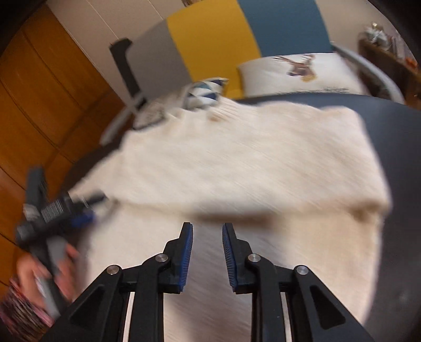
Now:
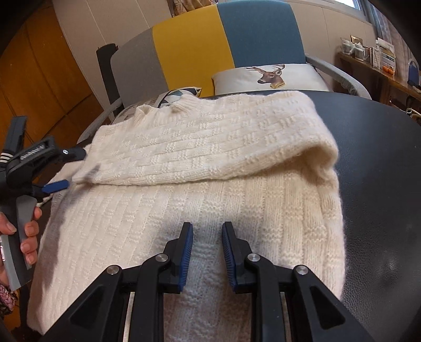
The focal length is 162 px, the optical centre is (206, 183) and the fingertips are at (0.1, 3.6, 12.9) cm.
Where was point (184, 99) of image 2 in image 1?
[222, 105]
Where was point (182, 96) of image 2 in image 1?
[220, 100]
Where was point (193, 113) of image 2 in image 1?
[235, 123]
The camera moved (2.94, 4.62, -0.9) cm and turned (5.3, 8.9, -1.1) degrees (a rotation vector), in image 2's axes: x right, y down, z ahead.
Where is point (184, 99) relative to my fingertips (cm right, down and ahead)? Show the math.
In image 1: (222, 105)
Lens distortion: too large to triangulate
Estimated depth ≈ 26.6 cm
Right of the camera ≈ -4.1 cm
Down from the camera ≈ -15.2 cm
Offset = (right, down, depth) − fingertips = (-4.1, -15.2, 26.6) − (0.1, 3.6, 12.9) = (-4.2, -18.8, 13.7) cm
Between the fingers? no
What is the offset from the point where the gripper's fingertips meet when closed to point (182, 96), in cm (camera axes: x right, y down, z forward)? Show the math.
In image 1: (220, 100)
Lens distortion: too large to triangulate
Estimated depth ≈ 27.3 cm
Right of the camera ≈ -4.6 cm
Down from the camera ≈ -16.4 cm
Offset = (right, down, depth) − fingertips = (-4.6, -16.4, 27.3) − (0.1, 3.6, 12.9) = (-4.7, -20.0, 14.4) cm
Between the fingers? no
